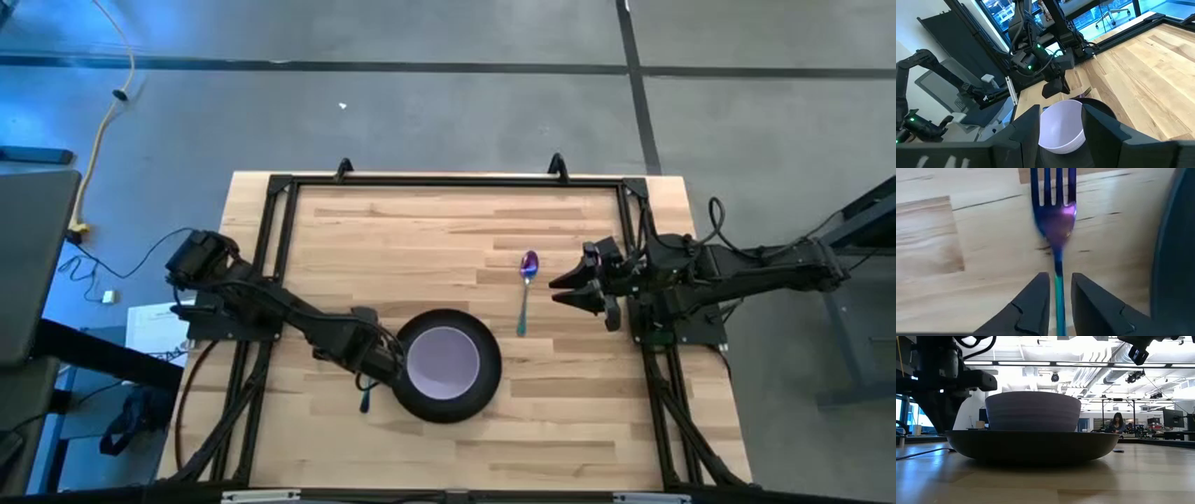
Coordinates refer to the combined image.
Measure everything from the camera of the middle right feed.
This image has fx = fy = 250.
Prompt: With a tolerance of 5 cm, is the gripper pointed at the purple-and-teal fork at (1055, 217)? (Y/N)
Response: Y

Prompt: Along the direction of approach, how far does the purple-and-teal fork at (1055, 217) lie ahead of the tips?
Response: The purple-and-teal fork at (1055, 217) is 38 mm ahead.

